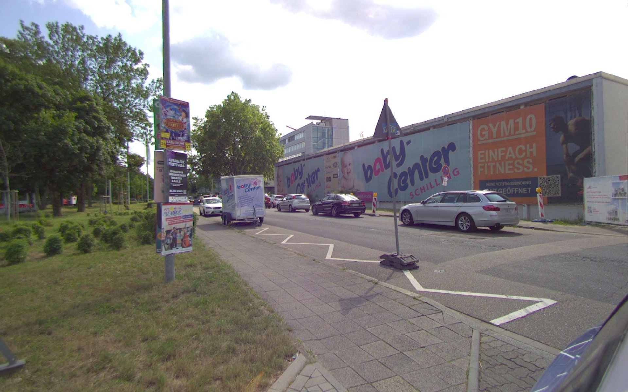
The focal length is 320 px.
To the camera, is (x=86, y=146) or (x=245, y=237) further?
(x=86, y=146)

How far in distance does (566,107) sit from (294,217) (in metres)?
16.9

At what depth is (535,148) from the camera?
20.3 metres

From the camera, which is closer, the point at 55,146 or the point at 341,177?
the point at 55,146

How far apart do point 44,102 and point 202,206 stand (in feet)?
46.8

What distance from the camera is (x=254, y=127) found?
64.7m

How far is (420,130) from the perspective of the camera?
29.0m

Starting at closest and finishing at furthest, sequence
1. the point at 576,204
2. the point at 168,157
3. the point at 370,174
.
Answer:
the point at 168,157
the point at 576,204
the point at 370,174

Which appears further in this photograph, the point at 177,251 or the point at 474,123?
the point at 474,123

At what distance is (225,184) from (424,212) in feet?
33.9

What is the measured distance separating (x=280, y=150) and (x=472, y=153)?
48657 millimetres

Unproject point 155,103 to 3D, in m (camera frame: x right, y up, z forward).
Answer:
(-2.59, 1.44, 5.45)

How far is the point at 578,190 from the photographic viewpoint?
60.3 ft

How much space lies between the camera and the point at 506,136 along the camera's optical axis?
21888 mm

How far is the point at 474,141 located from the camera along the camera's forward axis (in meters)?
24.0

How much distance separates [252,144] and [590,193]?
2159 inches

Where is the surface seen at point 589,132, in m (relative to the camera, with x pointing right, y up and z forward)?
(15.38, 3.16, 17.83)

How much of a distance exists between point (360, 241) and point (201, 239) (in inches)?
212

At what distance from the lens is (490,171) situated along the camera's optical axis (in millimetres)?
22973

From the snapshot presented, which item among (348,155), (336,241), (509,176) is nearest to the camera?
(336,241)

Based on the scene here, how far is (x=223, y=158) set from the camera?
71.5 m

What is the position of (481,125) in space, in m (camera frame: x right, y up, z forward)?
(12.44, 4.67, 23.47)

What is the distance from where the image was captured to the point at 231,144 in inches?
2466
